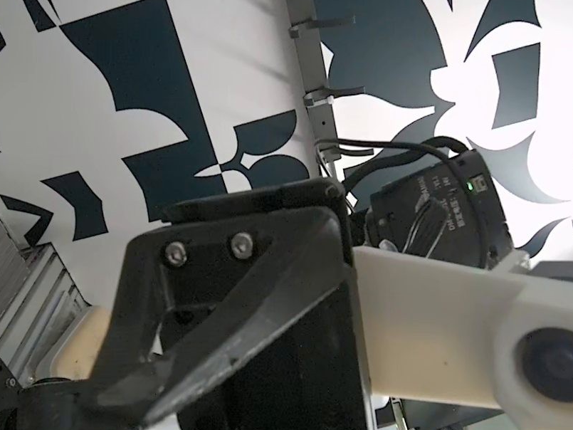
<question>Where along the depth axis is the spot at <56, 156>, counting from the camera? Tell me briefly.</question>
<answer>The depth is 25.9 inches.</answer>
<question>What is the depth value of the spot at <3, 276>? Tell me briefly.</question>
<answer>I'd estimate 23.5 inches.</answer>
<question>Calculate the distance from the spot at <3, 276> to the spot at <303, 68>. Tell me briefly.</question>
<answer>About 17.8 inches, straight-line.</answer>
<question>What's the camera's distance to the spot at <134, 36>? Tell me briefly.</question>
<answer>23.6 inches, roughly.</answer>
<question>What distance separates the spot at <150, 25> from the camera? Tell me briefly.</question>
<answer>The camera is 23.5 inches from the spot at <150, 25>.</answer>
<question>Let me check the distance from the spot at <56, 156> to the spot at <150, 25>. Tell me briefly.</question>
<answer>About 8.4 inches, straight-line.</answer>
